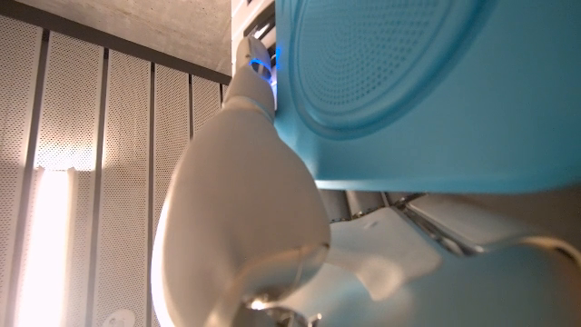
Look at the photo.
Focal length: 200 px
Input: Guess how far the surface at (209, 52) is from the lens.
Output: ~1178 millimeters.
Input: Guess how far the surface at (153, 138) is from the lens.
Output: ~1017 millimeters.
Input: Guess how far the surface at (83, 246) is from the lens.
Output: ~784 millimeters.
